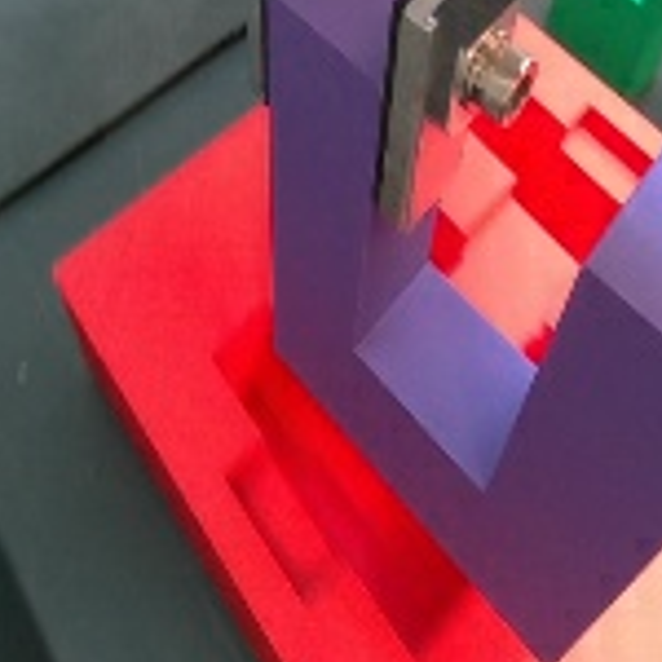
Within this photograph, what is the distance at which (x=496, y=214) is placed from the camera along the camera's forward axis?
0.954ft

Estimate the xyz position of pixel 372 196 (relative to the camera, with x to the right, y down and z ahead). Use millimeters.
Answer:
(9, -22, 147)

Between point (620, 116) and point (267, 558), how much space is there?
209 mm

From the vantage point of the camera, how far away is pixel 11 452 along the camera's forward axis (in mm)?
289

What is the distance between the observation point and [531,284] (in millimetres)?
277

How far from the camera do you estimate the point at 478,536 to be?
0.183 metres

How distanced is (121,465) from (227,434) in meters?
0.074

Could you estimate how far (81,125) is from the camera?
1.152 feet

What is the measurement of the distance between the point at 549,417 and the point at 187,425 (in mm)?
136

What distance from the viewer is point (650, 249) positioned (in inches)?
4.58

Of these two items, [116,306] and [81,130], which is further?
[81,130]

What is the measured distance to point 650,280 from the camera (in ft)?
0.372

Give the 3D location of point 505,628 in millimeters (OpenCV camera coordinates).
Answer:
(52, 67, 215)

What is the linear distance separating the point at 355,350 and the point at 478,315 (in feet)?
0.118

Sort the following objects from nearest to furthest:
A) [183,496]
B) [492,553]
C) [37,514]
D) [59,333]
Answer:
1. [492,553]
2. [183,496]
3. [37,514]
4. [59,333]

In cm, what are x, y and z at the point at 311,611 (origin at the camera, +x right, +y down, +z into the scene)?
(-0.6, 6.4, 21.5)

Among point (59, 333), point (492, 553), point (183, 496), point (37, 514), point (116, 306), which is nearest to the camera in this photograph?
point (492, 553)

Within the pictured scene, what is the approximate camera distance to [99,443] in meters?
0.291

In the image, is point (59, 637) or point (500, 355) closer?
point (500, 355)

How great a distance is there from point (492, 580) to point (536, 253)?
126 millimetres

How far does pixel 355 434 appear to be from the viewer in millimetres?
210

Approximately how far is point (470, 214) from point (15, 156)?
224 mm

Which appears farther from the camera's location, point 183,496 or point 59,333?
point 59,333
